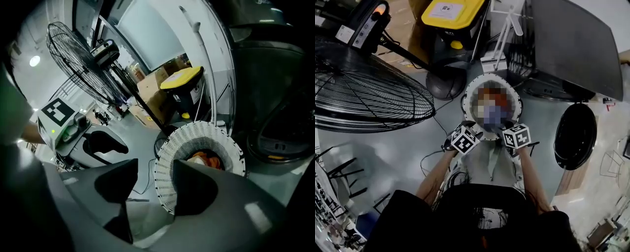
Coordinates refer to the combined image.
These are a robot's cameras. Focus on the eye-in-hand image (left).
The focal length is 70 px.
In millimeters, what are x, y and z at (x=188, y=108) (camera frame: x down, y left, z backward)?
(-175, -355, -756)

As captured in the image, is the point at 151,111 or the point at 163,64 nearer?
the point at 151,111

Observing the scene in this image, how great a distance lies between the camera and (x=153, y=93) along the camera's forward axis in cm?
93.3

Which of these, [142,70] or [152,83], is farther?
[142,70]

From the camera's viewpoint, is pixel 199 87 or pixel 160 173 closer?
pixel 160 173

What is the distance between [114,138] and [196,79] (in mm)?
763

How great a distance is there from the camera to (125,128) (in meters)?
1.941

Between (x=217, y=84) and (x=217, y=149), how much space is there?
53.3 centimetres

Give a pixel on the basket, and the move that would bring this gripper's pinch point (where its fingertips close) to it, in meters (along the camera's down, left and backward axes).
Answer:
(206, 133), offset (0.001, -0.314, -0.288)

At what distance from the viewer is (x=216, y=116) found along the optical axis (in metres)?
0.428

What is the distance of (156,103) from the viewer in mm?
926

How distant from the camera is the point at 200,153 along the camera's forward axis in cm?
51.2

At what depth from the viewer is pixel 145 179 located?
0.708 metres

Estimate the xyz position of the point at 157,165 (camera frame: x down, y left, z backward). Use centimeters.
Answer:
(21.3, -0.9, -35.7)

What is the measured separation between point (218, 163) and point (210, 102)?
2.557ft

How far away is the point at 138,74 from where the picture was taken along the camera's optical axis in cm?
107.8

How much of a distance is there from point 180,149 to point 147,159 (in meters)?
0.563

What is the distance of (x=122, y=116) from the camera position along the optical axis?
2.968 metres
